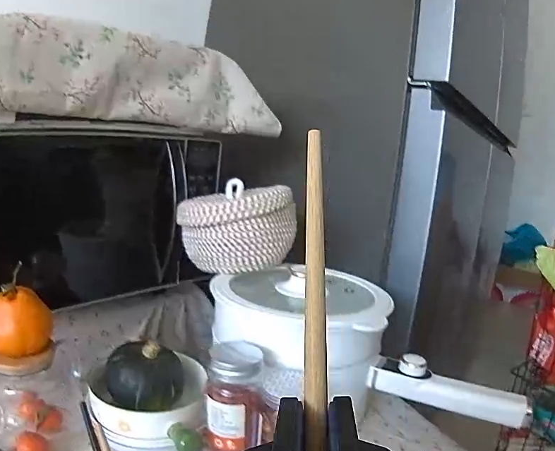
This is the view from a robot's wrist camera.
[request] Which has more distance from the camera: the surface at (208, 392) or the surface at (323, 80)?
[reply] That would be the surface at (323, 80).
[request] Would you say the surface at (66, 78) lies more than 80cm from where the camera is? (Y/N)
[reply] N.
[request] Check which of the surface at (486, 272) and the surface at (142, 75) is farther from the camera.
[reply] It would be the surface at (486, 272).
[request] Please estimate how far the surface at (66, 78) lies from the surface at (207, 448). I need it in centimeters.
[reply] The distance is about 48.1cm.
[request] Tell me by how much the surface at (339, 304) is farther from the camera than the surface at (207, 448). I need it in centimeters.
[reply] Roughly 8.5cm farther from the camera.
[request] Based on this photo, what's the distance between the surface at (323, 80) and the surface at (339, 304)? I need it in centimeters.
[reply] Approximately 48.5cm.
